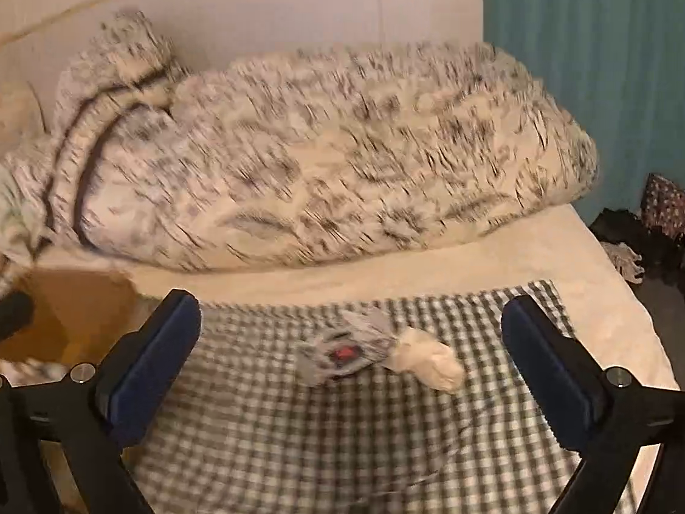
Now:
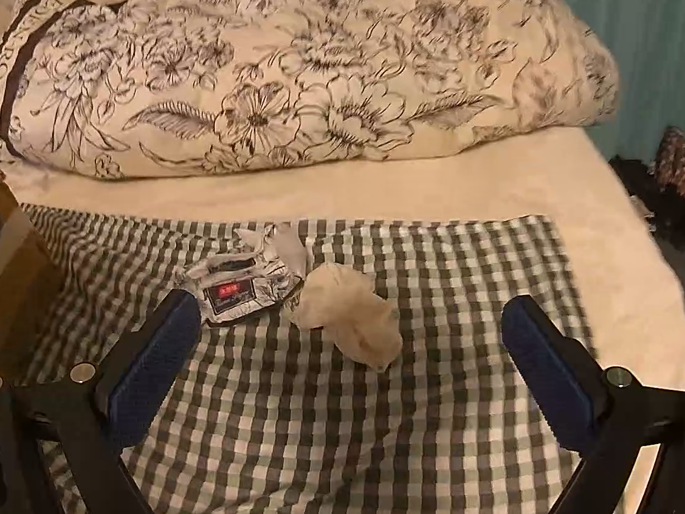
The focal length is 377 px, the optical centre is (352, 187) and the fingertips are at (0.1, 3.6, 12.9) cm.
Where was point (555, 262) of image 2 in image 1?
[555, 310]
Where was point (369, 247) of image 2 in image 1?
[428, 315]
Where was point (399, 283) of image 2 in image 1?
[453, 336]
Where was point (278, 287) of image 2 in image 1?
[381, 347]
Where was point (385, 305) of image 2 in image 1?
[447, 350]
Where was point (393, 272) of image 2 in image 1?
[447, 330]
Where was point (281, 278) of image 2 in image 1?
[381, 341]
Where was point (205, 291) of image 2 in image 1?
[325, 355]
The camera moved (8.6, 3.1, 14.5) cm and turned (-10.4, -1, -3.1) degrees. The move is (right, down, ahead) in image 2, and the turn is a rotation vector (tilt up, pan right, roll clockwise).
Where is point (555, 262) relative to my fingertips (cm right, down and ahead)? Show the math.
Same point in image 1: (555, 310)
Lens distortion: too large to triangulate
Depth by eye ~ 30.3 cm
Right of the camera ~ 18.6 cm
Down from the camera ~ 6.8 cm
From the fingertips = (right, down, depth) - fingertips = (18.6, 6.8, 30.3) - (0.1, 3.6, 12.9) = (18.5, 3.2, 17.4) cm
Is that point where the fingertips would close? no
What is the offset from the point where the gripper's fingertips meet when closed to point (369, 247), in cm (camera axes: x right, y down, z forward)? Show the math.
Same point in image 1: (428, 315)
Lens distortion: too large to triangulate
Depth by eye ~ 34.7 cm
Right of the camera = (x - centre x) * depth / focal length = (369 - 352) * 34.7 / 377 = 1.6 cm
Down from the camera = (y - centre y) * depth / focal length = (247 - 187) * 34.7 / 377 = 5.5 cm
From the fingertips = (right, down, depth) - fingertips = (1.6, 5.5, 34.7) - (0.1, 3.6, 12.9) = (1.5, 1.9, 21.8) cm
Is that point where the fingertips would close? no
